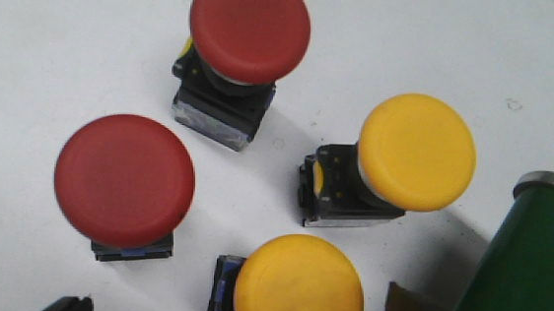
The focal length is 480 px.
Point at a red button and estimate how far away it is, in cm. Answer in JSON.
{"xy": [123, 172], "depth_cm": 13.5}
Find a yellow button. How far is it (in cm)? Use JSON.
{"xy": [299, 294], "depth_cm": 13.8}
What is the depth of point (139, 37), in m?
0.223
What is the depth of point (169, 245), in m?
0.174
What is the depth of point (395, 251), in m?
0.227
